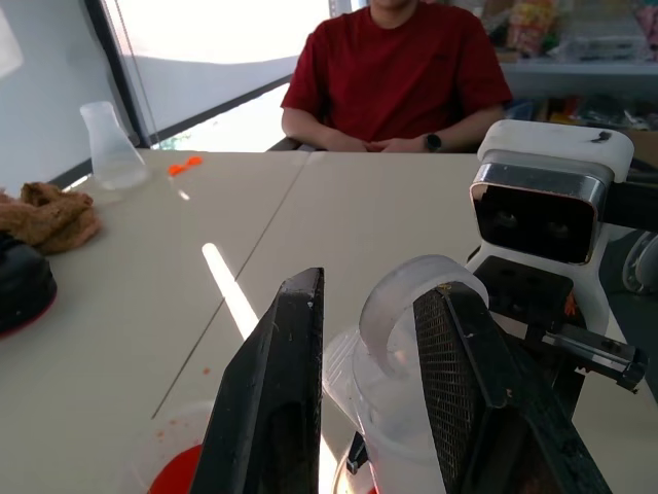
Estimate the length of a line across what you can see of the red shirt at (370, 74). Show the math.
Actual size ~ 52.8 cm
Edge pixels: (290, 83), (496, 61)
Size in pixels = sqrt((496 - 290)**2 + (83 - 61)**2) = 207 px
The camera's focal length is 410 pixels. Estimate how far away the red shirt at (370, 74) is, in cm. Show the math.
Distance from the camera = focal length * actual size / size in pixels = 410 * 52.8 / 207 = 104.6 cm
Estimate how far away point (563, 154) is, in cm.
13.0
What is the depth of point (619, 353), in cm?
14.0
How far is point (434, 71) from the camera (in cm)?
94.6
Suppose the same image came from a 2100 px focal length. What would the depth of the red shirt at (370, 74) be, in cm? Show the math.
Distance from the camera = focal length * actual size / size in pixels = 2100 * 52.8 / 207 = 535.7 cm
